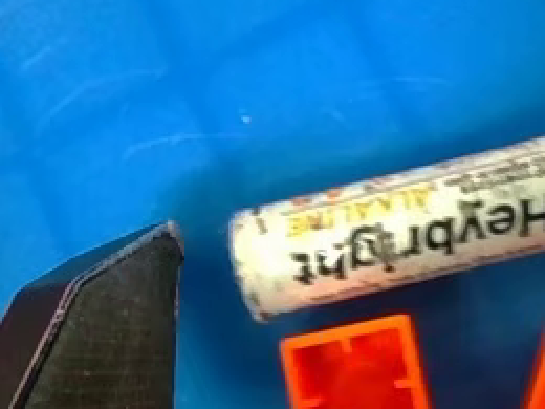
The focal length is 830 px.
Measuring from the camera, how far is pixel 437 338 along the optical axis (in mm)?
110

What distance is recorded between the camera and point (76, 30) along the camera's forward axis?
12.3 cm

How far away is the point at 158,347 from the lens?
3.68 inches

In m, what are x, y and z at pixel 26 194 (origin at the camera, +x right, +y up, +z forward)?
(-0.034, 0.002, 0.122)

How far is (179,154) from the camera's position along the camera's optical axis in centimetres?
11.9

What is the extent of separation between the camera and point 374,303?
11.2cm

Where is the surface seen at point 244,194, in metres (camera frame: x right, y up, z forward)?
(-0.004, 0.002, 0.117)

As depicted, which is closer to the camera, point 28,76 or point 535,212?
point 535,212

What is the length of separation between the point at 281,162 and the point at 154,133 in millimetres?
19

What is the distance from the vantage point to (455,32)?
11.4 centimetres

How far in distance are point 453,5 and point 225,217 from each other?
0.144 ft

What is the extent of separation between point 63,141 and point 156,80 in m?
0.01

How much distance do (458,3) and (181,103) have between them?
0.137 feet

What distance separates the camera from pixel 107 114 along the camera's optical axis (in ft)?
0.40

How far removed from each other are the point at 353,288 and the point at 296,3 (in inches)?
1.66

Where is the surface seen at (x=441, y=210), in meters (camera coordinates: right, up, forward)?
(0.021, -0.001, 0.100)

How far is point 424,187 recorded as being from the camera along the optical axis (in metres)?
0.10

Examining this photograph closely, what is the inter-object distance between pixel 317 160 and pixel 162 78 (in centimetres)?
2.5

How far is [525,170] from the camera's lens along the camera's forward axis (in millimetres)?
99
